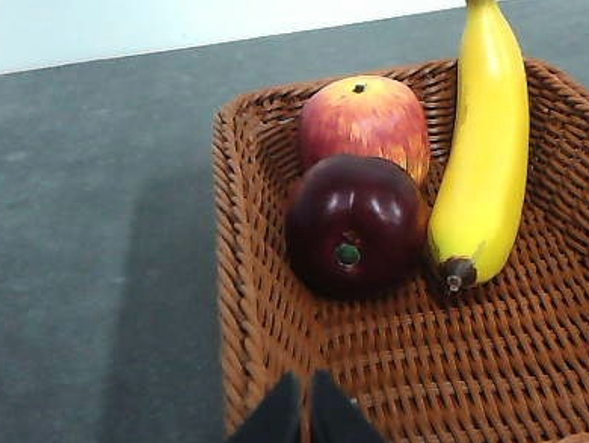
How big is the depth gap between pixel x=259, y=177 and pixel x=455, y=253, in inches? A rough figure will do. 3 inches
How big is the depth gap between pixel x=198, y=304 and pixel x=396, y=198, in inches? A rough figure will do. 2 inches
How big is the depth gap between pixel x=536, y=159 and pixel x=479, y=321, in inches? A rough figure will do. 3 inches
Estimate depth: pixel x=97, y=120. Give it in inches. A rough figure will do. 22 inches
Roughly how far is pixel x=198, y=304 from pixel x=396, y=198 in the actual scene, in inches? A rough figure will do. 5 inches
